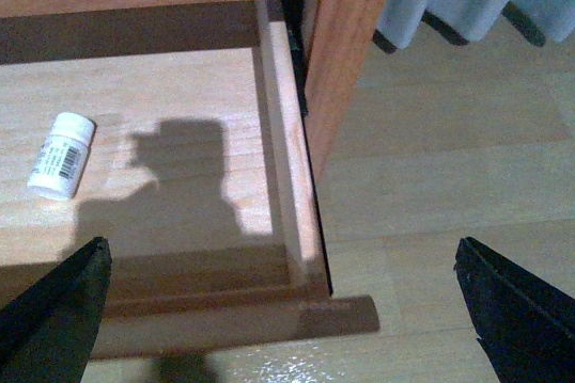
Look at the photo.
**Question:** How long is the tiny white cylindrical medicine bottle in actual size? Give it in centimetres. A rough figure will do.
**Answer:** 6 cm.

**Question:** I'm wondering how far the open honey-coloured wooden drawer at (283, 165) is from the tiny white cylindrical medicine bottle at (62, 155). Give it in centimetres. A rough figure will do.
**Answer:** 15 cm.

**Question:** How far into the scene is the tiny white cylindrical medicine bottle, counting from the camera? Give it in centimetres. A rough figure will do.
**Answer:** 28 cm.

